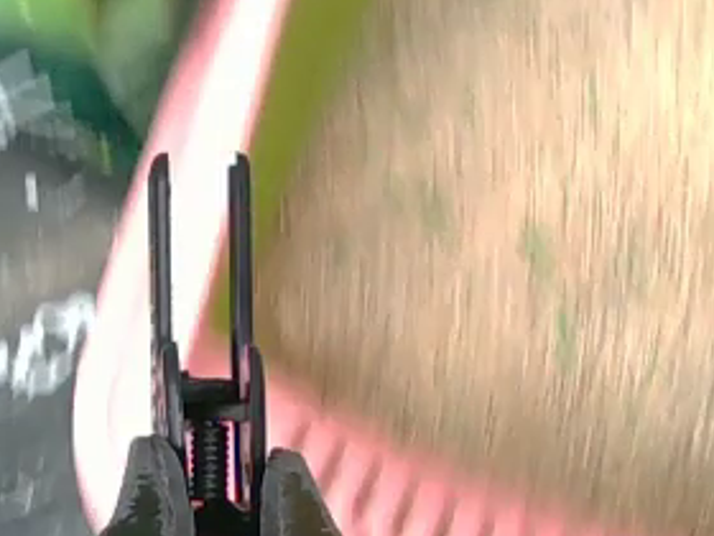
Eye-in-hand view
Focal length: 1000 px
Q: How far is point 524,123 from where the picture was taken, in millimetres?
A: That's 380 millimetres.
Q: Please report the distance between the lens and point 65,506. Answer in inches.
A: 14.8 inches or so.
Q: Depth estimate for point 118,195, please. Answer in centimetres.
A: Close to 39.6 centimetres.
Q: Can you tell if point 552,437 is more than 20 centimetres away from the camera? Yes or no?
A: yes
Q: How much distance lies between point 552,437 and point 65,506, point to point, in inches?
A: Roughly 7.3 inches.
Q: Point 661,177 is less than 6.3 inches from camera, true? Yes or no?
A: no
